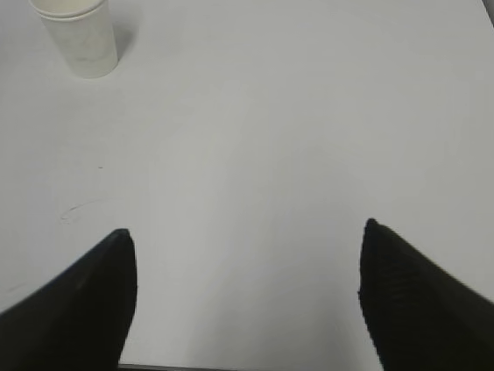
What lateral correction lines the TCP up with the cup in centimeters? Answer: left by 17.7 cm
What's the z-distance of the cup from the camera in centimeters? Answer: 44.5 cm
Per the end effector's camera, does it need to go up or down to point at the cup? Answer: up
